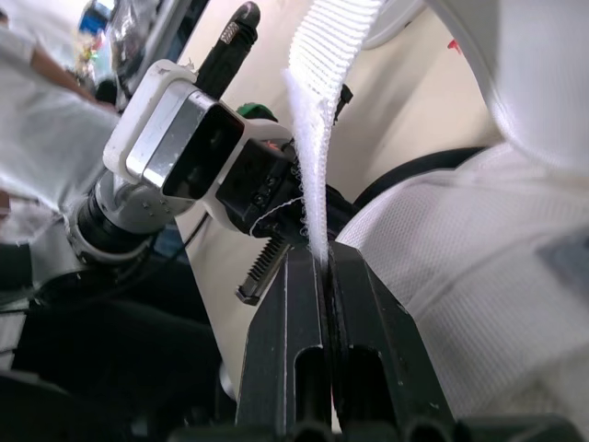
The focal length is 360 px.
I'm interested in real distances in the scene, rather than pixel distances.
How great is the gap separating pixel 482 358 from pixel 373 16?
0.08m

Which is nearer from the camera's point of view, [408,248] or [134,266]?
[408,248]

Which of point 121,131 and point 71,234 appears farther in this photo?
point 71,234

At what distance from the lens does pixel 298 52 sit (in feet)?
0.30

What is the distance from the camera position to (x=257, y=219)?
0.17 m

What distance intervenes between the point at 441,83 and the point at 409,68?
0.100 feet

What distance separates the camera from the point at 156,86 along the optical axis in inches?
5.29

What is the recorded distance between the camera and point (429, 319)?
91 millimetres

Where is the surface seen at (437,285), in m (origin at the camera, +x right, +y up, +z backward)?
(0.037, -0.016, -0.093)

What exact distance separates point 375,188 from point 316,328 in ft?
0.48

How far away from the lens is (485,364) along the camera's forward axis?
7.5 cm

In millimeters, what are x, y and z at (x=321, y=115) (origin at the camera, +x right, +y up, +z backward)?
(6, 25, -82)

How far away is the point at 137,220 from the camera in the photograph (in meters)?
0.26

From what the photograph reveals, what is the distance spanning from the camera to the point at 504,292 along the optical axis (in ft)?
0.27

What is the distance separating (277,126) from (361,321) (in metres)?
0.15

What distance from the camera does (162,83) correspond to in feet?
0.44

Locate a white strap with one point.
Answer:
(317, 138)

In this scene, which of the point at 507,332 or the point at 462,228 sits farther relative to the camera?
the point at 462,228
